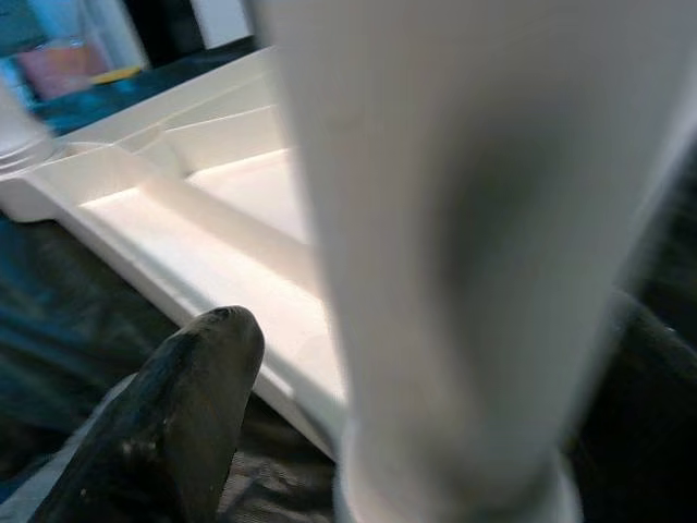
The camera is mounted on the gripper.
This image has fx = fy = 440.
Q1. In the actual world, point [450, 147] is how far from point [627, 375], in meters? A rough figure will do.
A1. 0.05 meters.

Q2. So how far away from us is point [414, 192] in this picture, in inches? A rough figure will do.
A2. 3 inches.

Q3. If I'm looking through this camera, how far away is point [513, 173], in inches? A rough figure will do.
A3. 3 inches.

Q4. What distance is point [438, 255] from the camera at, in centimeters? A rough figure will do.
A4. 7 centimeters.

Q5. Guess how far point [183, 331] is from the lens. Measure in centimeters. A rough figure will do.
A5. 8 centimeters.

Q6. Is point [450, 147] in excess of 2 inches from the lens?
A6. Yes.

